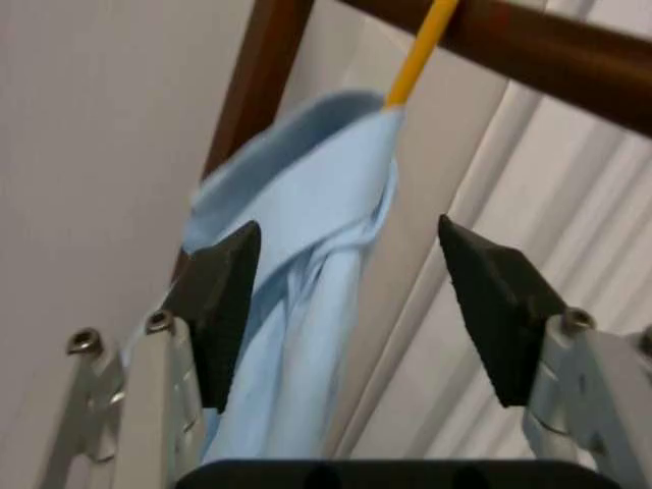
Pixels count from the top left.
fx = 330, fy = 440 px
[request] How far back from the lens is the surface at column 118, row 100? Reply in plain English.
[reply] The surface at column 118, row 100 has a depth from the camera of 33.1cm.
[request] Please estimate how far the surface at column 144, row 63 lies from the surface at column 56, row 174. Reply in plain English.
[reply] Between the surface at column 144, row 63 and the surface at column 56, row 174, the distance is 12.2cm.
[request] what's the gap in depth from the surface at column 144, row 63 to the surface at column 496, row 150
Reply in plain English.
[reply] In this image, the surface at column 496, row 150 is behind the surface at column 144, row 63 by roughly 17.8cm.
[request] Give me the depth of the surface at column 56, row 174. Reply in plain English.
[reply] The camera sees the surface at column 56, row 174 at a depth of 33.0cm.
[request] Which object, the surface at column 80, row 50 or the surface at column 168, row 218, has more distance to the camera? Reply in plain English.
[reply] Given the surface at column 80, row 50 and the surface at column 168, row 218, the farther one from the lens is the surface at column 168, row 218.
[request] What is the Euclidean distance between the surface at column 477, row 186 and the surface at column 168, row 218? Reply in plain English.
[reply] Straight-line distance, the surface at column 477, row 186 to the surface at column 168, row 218: 45.3cm.
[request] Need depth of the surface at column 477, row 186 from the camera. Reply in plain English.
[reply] As far as I can tell, the surface at column 477, row 186 is 52.6cm from the camera.
